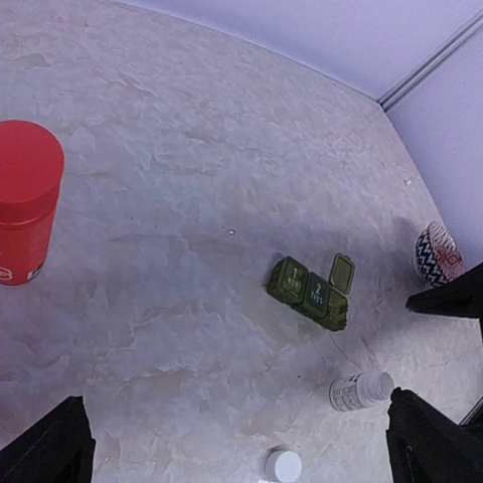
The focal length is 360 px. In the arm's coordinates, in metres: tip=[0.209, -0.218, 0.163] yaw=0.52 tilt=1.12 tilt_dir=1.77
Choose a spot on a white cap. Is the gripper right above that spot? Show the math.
White cap: at (284, 467)
Going straight down, the gripper lands at: (111, 426)
Gap right in the picture ≈ 0.135 m
Gap up in the picture ≈ -0.029 m
Picture right, in the arm's axes = (cos(yaw), sin(yaw)) = (cos(0.52), sin(0.52)) = (0.868, 0.497)
Picture up, in the arm's axes = (-sin(yaw), cos(yaw)) = (-0.497, 0.868)
Move = gap right × picture right + gap up × picture up = 0.135 × (0.868, 0.497) + (-0.029) × (-0.497, 0.868) = (0.132, 0.042) m
New position = tip + move = (0.209, -0.218) + (0.132, 0.042) = (0.341, -0.176) m
Distance to move = √(0.132² + 0.042²) = 0.139 m
Lined up (within 0.02 m)? 0.139 ≥ 0.02, so no
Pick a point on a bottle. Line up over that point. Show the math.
Bottle: at (359, 391)
Going straight down, the gripper lands at: (111, 426)
Gap right in the picture ≈ 0.202 m
Gap up in the picture ≈ 0.031 m
Picture right, in the arm's axes = (cos(yaw), sin(yaw)) = (cos(0.52), sin(0.52)) = (0.868, 0.497)
Picture up, in the arm's axes = (-sin(yaw), cos(yaw)) = (-0.497, 0.868)
Move = gap right × picture right + gap up × picture up = 0.202 × (0.868, 0.497) + 0.031 × (-0.497, 0.868) = (0.160, 0.127) m
New position = tip + move = (0.209, -0.218) + (0.160, 0.127) = (0.369, -0.091) m
Distance to move = √(0.160² + 0.127²) = 0.204 m
Lined up before the move (within 0.02 m)? 0.204 ≥ 0.02, so no
